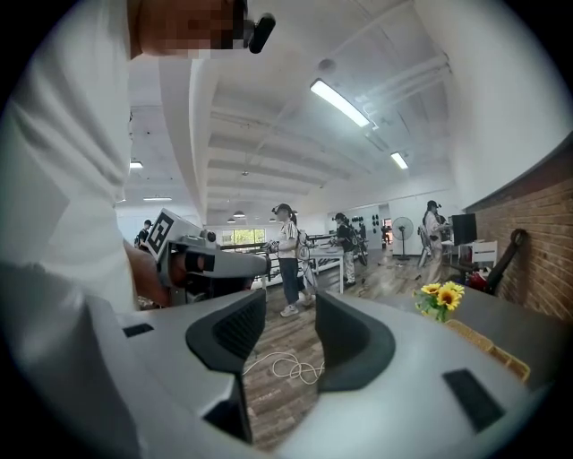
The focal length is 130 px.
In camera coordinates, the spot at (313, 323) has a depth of 154cm.
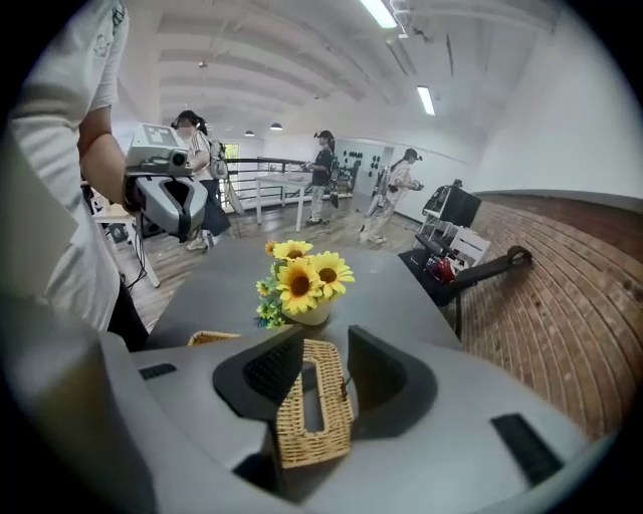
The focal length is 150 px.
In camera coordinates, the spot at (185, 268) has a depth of 133cm.
